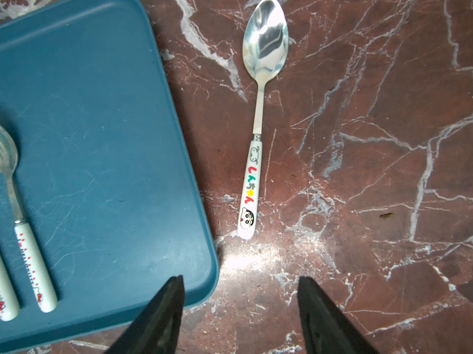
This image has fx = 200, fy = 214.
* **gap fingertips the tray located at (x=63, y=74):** 227 mm
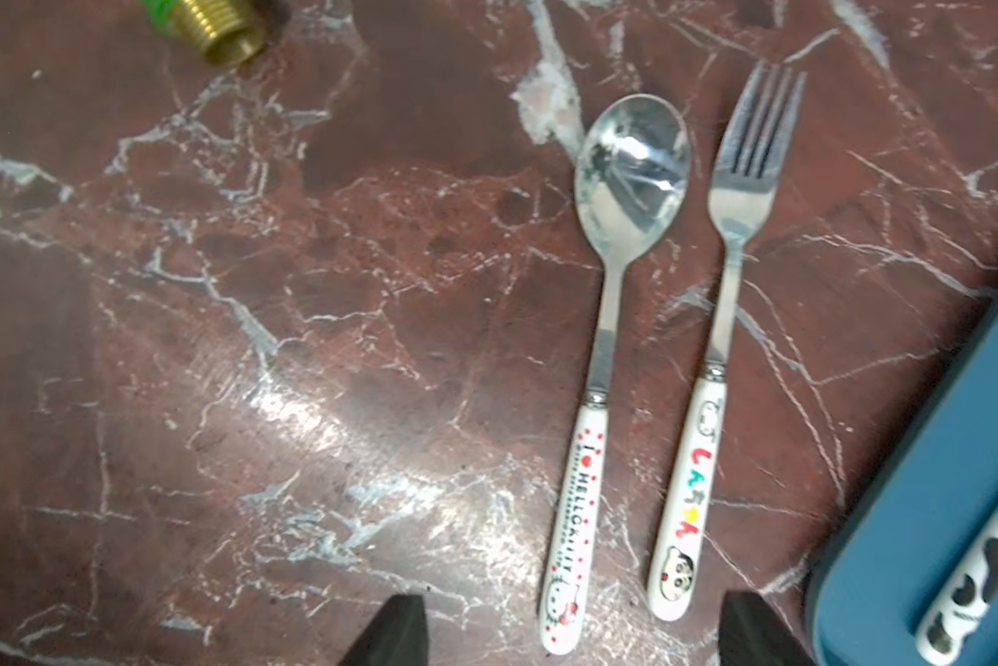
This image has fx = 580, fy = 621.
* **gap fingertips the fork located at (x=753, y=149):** 154 mm
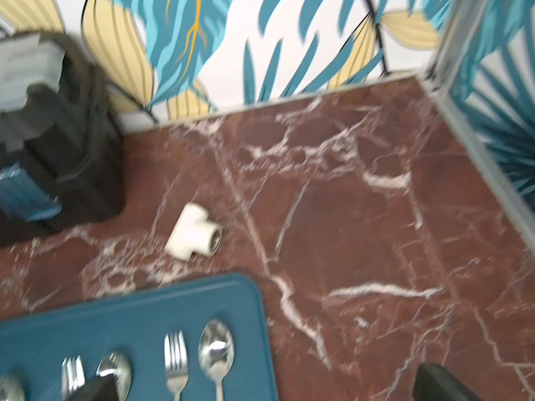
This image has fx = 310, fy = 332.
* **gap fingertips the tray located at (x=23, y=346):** 412 mm
